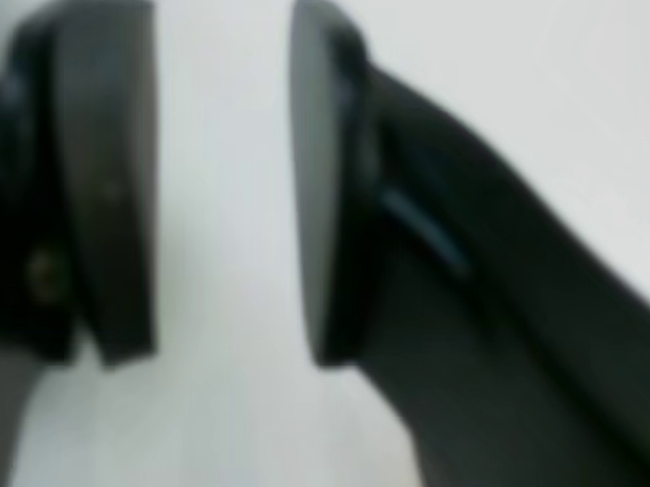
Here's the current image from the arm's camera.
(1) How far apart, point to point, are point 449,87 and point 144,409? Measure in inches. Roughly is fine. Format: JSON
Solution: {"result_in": 4}
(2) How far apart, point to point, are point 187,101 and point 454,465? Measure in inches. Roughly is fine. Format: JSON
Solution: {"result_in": 5}
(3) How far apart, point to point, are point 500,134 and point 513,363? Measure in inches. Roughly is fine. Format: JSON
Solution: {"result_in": 5}
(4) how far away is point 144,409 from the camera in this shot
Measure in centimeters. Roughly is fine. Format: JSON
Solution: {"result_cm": 18}
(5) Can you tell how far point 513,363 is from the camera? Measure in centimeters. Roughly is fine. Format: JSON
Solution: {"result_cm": 7}
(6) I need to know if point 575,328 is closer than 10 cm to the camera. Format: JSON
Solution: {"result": true}
